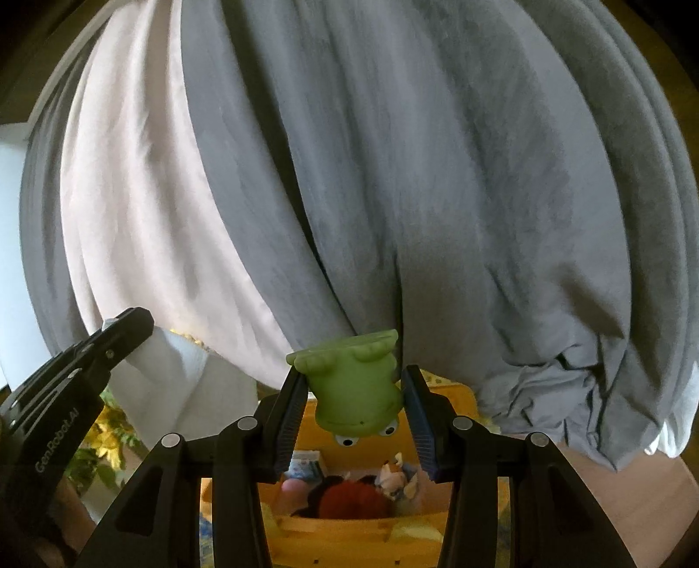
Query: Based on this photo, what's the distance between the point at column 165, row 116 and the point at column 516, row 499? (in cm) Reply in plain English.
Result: Close to 59.6 cm.
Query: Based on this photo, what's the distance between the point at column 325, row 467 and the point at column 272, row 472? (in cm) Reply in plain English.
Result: Close to 34.1 cm.
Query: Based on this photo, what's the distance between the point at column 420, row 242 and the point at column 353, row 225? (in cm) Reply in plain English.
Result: Close to 8.0 cm.
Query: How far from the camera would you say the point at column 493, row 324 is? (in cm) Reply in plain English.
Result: 38.7 cm from the camera.
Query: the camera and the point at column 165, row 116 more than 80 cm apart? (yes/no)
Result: No.
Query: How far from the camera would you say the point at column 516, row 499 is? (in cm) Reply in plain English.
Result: 5.1 cm or so.
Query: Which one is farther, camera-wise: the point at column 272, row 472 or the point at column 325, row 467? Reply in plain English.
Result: The point at column 325, row 467 is deeper.
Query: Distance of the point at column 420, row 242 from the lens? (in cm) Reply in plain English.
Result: The point at column 420, row 242 sits about 28.1 cm away.
